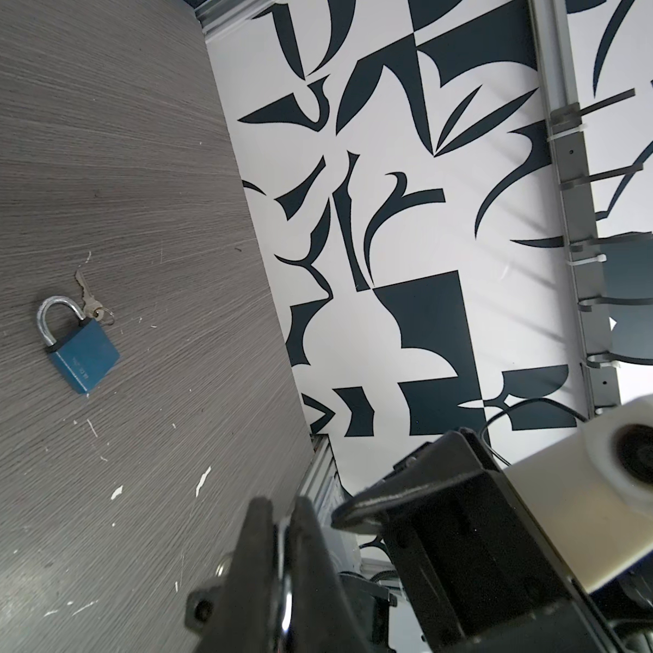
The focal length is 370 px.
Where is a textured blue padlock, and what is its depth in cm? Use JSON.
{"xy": [84, 355], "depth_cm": 28.8}
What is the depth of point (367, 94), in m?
0.561
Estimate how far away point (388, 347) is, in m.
0.642
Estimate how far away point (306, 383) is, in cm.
72.4
